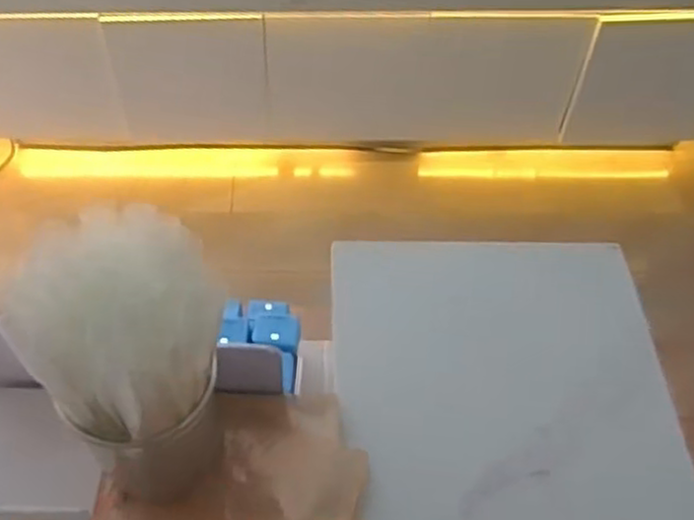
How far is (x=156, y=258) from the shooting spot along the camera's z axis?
1.453ft

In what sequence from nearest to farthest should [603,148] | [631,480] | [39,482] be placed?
1. [631,480]
2. [39,482]
3. [603,148]

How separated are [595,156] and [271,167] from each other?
961 millimetres

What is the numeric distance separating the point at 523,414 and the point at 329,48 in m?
1.386

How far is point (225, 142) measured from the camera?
80.08 inches

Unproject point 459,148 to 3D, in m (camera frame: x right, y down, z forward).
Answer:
(0.322, -0.322, 2.150)

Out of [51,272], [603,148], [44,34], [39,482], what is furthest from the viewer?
[603,148]

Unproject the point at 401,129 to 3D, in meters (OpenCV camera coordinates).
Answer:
(0.152, -0.370, 2.098)

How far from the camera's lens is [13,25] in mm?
1744

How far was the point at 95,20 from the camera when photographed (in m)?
1.740

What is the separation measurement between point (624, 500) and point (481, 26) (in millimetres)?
1503

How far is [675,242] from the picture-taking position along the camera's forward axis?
226.0 centimetres

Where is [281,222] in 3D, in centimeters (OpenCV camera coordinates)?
(-19.0, -10.9, 210.5)

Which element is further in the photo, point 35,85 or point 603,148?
point 603,148

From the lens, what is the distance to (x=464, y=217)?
2263mm

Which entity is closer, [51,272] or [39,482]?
[51,272]

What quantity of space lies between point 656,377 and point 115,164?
1.785m

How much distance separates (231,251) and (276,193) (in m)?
0.213

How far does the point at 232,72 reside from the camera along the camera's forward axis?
190.3cm

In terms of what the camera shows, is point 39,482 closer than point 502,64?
Yes

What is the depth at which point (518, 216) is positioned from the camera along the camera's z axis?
2344 millimetres

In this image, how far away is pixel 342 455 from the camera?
2.052 feet

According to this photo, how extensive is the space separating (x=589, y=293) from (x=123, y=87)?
1.499m
